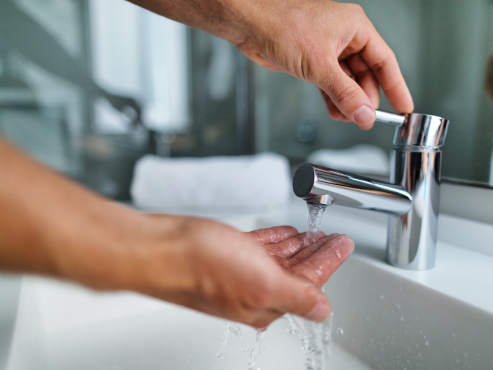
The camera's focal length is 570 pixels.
Q: At what distance from the camera does the faucet spout at pixel (349, 190) appear? (in centimeters) No need to be exact. Leave out the unit.
A: 55
Q: How far does the camera sit from point (47, 259)? (in centimeters) No need to be exact. Leave out the unit.
A: 41
Q: How far is point (450, 8) to the faucet spout at pixel (349, 190)? (in centimeters) No need to be exact. Leave out the unit.
A: 30
Q: How far is it from point (236, 267) over to point (47, 259)? (in centimeters) No need to be exact. Leave out the unit.
A: 14
Q: Distance of point (236, 267) from camera < 110 cm? (yes/no)
A: Yes
Q: distance camera point (222, 283)
(in centimeters) No need to be exact. Leave out the unit.
A: 43
